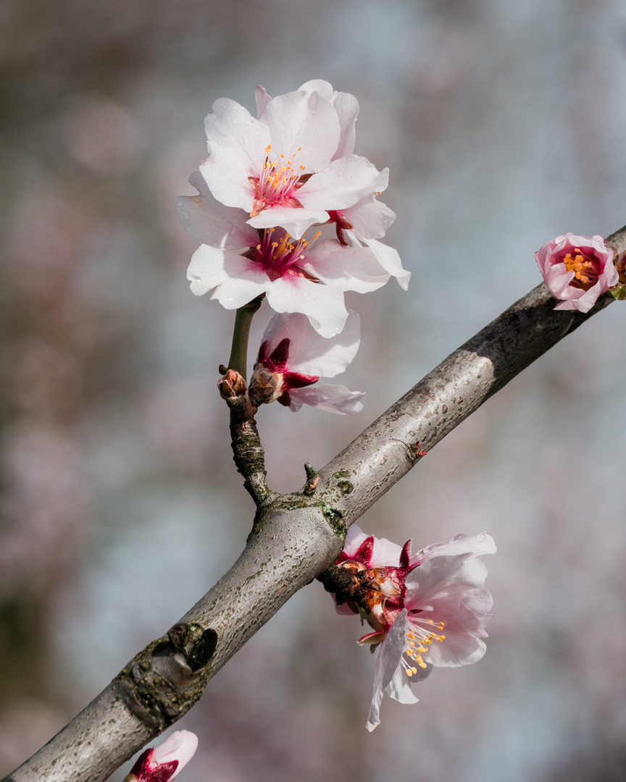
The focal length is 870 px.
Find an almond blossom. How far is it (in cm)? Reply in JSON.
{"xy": [273, 263], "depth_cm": 15.6}
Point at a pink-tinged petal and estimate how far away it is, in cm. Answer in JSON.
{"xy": [450, 607], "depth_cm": 16.3}
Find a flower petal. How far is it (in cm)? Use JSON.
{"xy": [314, 344], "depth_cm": 16.4}
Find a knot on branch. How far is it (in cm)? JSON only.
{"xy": [169, 675], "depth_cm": 13.1}
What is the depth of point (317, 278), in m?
0.157
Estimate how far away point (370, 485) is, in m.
0.160
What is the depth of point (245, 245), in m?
0.155
